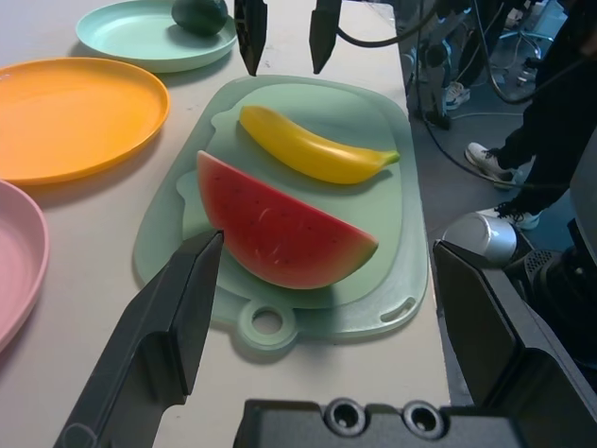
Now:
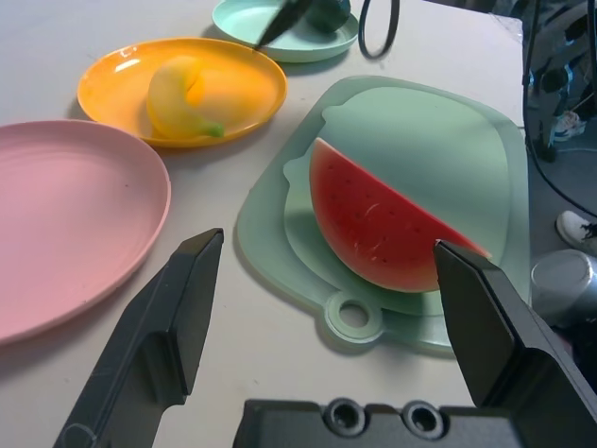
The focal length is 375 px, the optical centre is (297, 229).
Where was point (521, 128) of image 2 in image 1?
[405, 110]
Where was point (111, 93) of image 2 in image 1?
out of view
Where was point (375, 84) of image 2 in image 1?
[262, 83]
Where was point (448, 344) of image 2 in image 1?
[361, 329]
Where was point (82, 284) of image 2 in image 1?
out of view
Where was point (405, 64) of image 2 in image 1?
[290, 60]
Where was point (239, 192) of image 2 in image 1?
[133, 218]
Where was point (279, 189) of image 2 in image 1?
[174, 207]
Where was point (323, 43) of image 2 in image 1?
[205, 47]
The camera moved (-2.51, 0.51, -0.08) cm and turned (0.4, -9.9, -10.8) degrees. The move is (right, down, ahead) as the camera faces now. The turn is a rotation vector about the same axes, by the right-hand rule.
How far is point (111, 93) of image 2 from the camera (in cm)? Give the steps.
Same point in image 1: out of view, so can't triangulate
Estimated depth ~ 37.4 cm
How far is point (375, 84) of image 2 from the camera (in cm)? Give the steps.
Same point in image 1: (262, 83)
Lens distortion: small
Corrected for the turn = (262, 83) rotated by (-0.4, 9.9, 10.8) degrees = (354, 87)
Parallax in x = 354 - 375 = -21 px
Pixels from centre = 354 - 297 = 57 px
Depth = (focal length * move right - pixels from centre * move ahead) / parallax = (375 * (-2.51) - 57 * (-0.08)) / (-21) = (-941.25 - (-4.56)) / (-21) = -936.69 / (-21) = 44.6 cm
